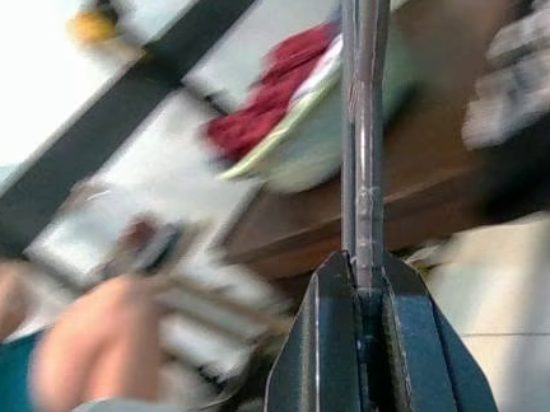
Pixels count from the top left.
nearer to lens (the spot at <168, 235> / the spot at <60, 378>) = The spot at <60, 378>.
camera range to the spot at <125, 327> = 905 mm.
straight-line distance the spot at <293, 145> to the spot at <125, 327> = 515 mm.
